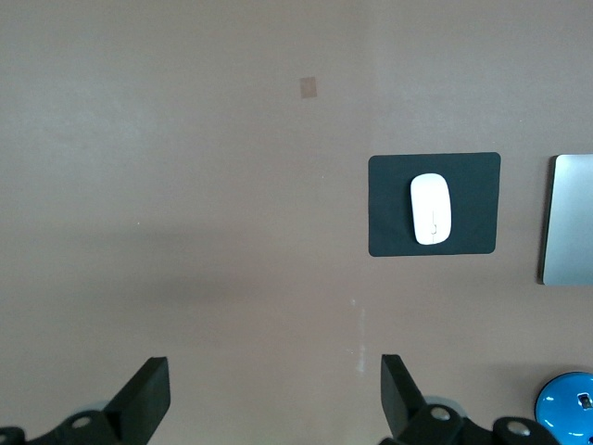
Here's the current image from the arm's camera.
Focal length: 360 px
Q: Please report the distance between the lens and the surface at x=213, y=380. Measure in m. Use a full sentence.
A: Looking through the camera, the surface at x=213, y=380 is about 0.629 meters away.
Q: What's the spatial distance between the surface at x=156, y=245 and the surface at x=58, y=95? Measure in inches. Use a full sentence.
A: Taking depth into account, the surface at x=156, y=245 and the surface at x=58, y=95 are 10.6 inches apart.
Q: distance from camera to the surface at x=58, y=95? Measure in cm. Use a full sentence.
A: The camera sees the surface at x=58, y=95 at a depth of 54.6 centimeters.
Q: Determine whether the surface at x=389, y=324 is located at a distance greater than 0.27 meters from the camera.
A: Yes
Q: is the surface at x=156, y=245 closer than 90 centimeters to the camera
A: Yes
